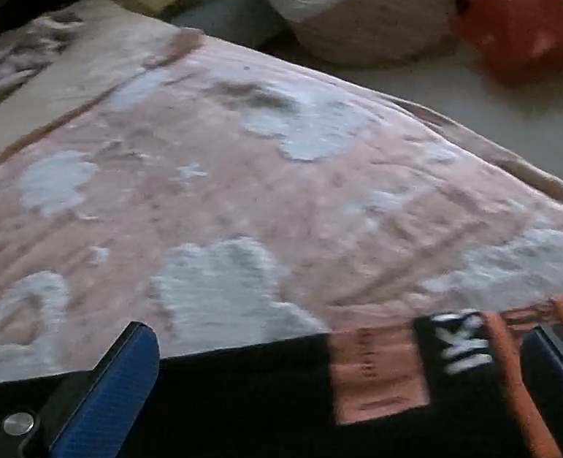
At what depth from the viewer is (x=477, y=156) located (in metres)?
0.286

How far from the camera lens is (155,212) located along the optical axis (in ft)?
1.102

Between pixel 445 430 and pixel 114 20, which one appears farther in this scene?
pixel 114 20

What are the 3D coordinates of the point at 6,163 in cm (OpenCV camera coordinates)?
(-37.1, -7.9, 51.3)

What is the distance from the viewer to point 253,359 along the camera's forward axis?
221mm

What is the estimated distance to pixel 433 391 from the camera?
7.13 inches

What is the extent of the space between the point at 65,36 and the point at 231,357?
0.867m

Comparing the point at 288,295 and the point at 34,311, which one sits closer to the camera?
the point at 288,295

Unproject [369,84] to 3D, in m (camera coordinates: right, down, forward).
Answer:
(0.254, -0.429, 1.263)

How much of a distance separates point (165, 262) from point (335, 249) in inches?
4.51

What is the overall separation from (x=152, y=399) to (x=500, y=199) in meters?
0.233

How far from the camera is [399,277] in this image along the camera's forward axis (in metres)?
0.236

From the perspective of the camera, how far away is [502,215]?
0.243 metres

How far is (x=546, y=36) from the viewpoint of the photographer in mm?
973

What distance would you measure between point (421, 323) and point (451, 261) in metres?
0.045

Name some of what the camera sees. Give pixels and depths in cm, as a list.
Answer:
- red bag [519,25]: 97.4 cm

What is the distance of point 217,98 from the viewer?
1.447ft

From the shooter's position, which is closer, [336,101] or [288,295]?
[288,295]
